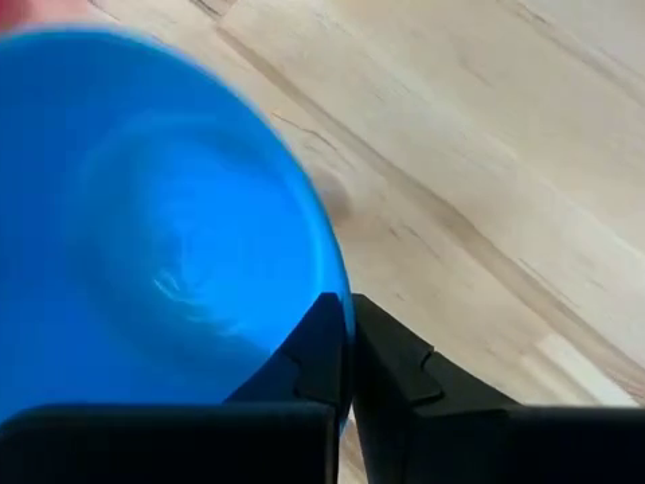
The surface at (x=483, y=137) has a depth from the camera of 19 centimeters.
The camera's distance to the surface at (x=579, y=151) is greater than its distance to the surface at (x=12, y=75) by 8 centimeters.
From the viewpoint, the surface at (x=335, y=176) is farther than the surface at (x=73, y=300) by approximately 6 centimeters.
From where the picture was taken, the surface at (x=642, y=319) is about 17 centimeters away.
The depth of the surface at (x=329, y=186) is 20 centimeters.
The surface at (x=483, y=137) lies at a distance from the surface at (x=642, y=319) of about 10 centimeters.
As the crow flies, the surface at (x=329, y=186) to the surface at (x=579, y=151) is 11 centimeters.
